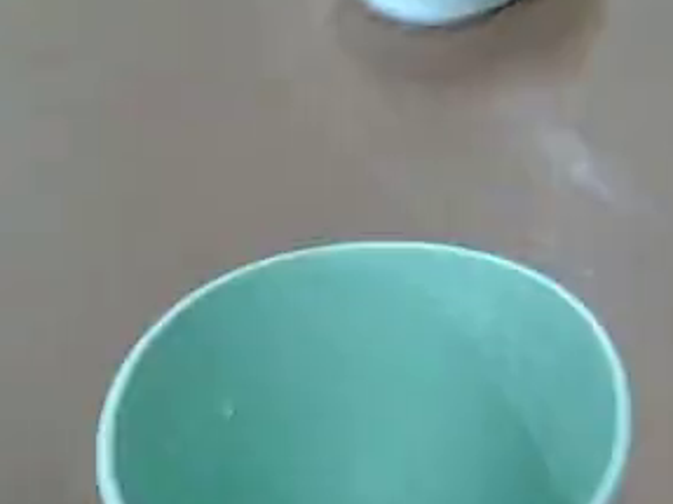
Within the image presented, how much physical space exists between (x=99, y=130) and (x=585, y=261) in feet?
0.808

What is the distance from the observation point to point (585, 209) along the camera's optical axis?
0.356m

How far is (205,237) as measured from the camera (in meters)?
0.396

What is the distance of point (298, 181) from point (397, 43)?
0.311 ft

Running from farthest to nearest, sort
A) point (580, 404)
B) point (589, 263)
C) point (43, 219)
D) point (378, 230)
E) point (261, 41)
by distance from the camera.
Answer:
point (261, 41) → point (43, 219) → point (378, 230) → point (589, 263) → point (580, 404)

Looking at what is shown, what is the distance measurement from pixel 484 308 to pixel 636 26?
320mm

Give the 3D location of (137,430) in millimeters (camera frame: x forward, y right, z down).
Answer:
(128, -27, 25)

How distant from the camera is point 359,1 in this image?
0.471 metres

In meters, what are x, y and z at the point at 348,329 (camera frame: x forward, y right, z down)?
(0.148, 0.002, 0.013)

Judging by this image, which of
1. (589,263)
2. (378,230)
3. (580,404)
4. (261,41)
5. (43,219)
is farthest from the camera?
(261,41)

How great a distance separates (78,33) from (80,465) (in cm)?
26.1

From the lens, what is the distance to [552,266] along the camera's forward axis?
0.343m

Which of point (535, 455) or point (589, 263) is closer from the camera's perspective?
point (535, 455)

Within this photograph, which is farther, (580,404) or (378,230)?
(378,230)

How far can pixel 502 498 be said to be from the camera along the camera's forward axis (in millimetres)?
148

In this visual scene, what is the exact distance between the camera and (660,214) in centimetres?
34.6

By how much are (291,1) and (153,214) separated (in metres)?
0.148

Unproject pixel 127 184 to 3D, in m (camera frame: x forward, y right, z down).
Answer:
(0.428, -0.093, -0.031)

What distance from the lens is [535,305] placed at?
0.131 metres

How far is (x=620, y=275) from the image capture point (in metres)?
0.333

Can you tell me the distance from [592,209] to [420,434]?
227 mm

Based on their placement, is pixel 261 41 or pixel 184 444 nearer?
pixel 184 444

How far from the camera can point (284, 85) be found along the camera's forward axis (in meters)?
0.445
